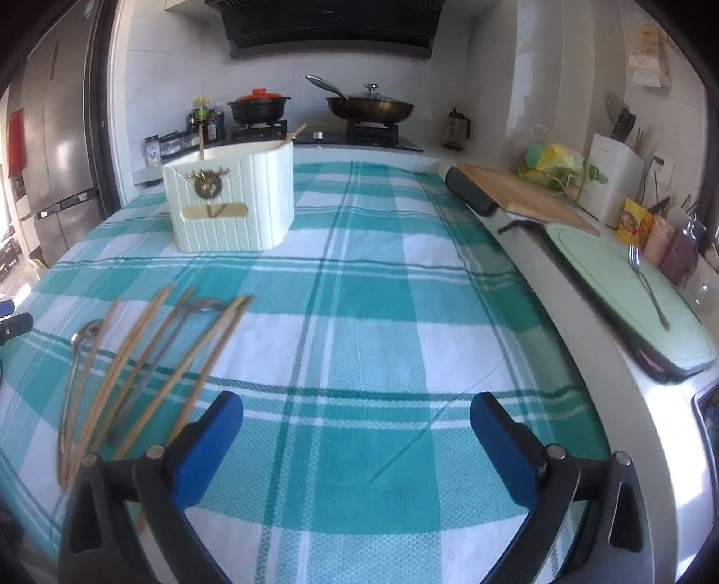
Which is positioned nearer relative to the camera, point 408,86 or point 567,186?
point 567,186

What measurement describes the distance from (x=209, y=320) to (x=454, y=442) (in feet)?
0.751

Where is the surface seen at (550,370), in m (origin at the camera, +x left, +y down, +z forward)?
(-0.180, 0.055, 0.204)

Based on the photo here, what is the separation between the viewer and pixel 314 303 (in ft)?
0.858

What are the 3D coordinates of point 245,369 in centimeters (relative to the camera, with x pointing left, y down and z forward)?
(8.5, 4.5, 19.8)

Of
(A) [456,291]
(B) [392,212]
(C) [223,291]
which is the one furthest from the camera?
(B) [392,212]

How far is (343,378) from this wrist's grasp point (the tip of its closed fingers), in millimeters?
71

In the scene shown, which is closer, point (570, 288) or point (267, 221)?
point (570, 288)

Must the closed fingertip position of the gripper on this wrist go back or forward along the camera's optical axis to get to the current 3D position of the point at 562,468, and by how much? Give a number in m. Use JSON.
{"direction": "back", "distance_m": 0.079}

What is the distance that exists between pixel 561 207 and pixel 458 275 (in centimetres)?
31.9

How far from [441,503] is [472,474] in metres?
0.029

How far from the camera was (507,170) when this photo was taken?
2.371ft

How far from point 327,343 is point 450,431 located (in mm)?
117

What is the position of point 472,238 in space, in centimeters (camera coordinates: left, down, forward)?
(-18.2, -11.4, 39.5)

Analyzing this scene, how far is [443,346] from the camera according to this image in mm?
227

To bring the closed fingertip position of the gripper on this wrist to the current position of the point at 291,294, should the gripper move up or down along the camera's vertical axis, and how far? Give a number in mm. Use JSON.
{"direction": "up", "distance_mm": 53}

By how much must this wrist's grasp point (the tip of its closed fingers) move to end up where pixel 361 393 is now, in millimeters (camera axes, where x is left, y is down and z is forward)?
(-4, 22, 61)

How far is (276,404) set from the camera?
0.179 metres

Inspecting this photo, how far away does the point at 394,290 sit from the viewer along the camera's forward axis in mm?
283

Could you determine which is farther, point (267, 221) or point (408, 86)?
point (408, 86)

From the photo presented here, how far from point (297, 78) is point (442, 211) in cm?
107.5

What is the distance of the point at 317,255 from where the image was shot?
1.073 ft

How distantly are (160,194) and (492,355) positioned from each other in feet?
2.642

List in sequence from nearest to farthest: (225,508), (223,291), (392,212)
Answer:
(225,508) → (223,291) → (392,212)

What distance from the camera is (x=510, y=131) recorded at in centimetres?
63.9

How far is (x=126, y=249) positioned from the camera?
336 mm

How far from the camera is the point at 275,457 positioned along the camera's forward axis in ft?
0.489
